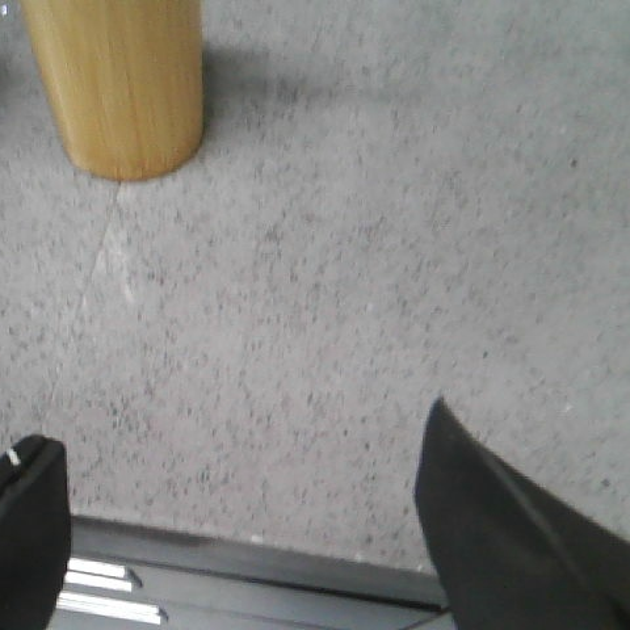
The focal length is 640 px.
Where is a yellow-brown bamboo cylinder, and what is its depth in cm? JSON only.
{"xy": [118, 59], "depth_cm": 27.9}
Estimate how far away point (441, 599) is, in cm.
25.3
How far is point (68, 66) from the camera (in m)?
0.29
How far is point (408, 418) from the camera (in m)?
0.27
